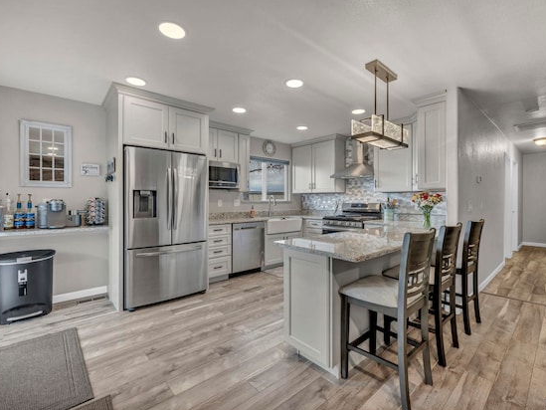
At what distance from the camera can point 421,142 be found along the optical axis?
3201 mm

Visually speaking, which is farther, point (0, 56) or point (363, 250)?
point (0, 56)

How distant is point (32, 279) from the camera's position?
3001 millimetres

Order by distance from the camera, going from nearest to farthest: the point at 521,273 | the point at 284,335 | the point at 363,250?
the point at 363,250 < the point at 284,335 < the point at 521,273

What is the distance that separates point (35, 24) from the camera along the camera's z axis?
6.68ft

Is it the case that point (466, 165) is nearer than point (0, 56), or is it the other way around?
point (0, 56)

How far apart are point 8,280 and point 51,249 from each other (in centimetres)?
52

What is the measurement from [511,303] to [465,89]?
2.51 meters

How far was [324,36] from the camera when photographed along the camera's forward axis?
2.03 metres

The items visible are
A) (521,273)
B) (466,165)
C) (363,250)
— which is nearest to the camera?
(363,250)

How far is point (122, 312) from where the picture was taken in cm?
316

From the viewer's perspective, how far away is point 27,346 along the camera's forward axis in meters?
2.48

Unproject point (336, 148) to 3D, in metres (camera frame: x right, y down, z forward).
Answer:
(1.19, -1.04, 5.12)

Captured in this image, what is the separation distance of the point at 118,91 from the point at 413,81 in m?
3.03

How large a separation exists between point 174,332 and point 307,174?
3796 mm

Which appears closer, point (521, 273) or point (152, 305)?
point (152, 305)

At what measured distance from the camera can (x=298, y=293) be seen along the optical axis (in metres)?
2.11

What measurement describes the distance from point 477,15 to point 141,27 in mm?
2265

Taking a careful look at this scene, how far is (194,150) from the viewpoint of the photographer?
363 cm

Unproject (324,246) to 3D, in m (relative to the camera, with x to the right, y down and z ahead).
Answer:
(0.37, 0.29, 1.99)

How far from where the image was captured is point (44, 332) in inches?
108

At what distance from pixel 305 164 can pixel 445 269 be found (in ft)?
12.4

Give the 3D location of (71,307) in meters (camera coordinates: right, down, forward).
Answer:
(-2.26, 1.16, 3.31)
